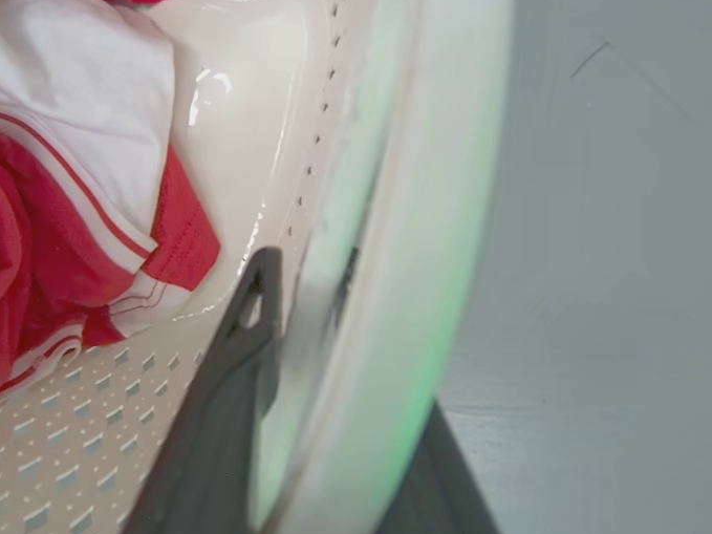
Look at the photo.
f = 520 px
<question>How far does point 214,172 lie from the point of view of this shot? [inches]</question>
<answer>9.5 inches.</answer>
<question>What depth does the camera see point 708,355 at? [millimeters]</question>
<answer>302 millimeters.</answer>
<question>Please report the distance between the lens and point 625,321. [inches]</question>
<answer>11.9 inches.</answer>
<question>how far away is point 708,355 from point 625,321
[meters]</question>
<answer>0.047 meters.</answer>
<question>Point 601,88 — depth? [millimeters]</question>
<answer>295 millimeters.</answer>
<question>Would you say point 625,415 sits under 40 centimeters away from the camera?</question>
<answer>Yes.</answer>
